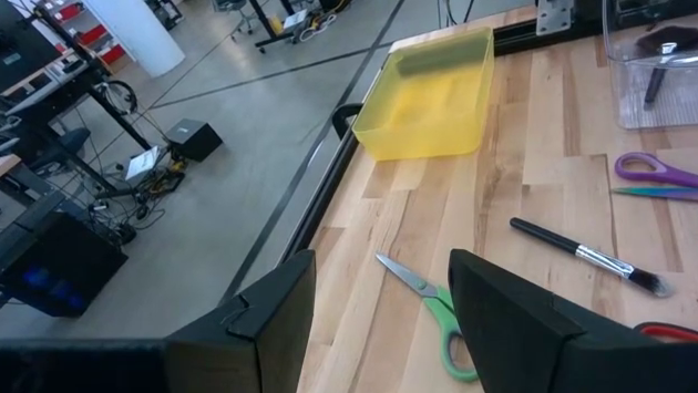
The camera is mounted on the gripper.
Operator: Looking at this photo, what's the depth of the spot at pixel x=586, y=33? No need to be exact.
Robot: That's 23 in.
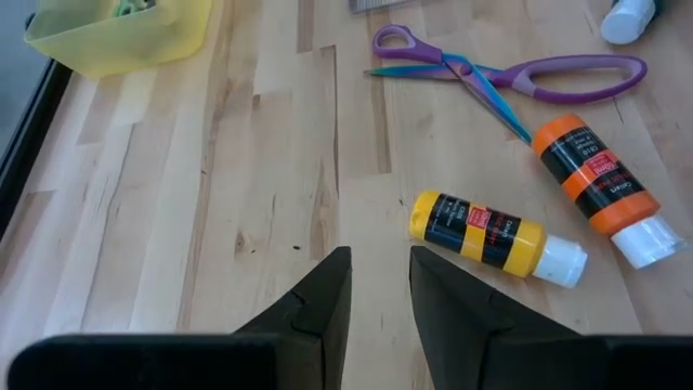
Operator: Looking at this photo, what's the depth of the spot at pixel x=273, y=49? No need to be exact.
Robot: That's 15 in.
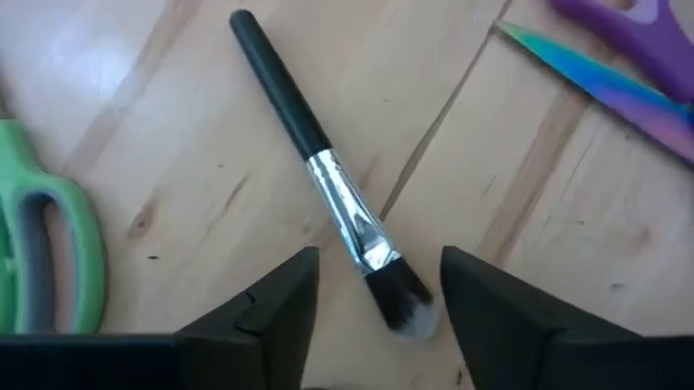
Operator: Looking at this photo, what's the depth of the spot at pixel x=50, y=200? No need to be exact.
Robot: That's 6 in.
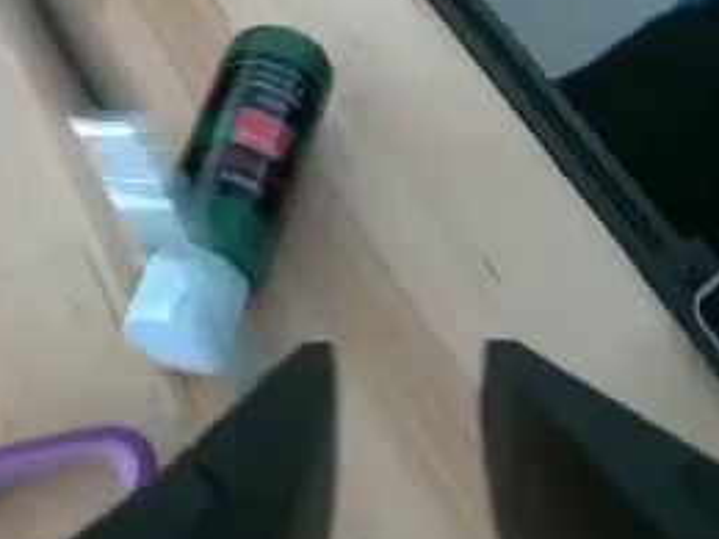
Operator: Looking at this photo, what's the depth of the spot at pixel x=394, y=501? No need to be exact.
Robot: That's 9 in.
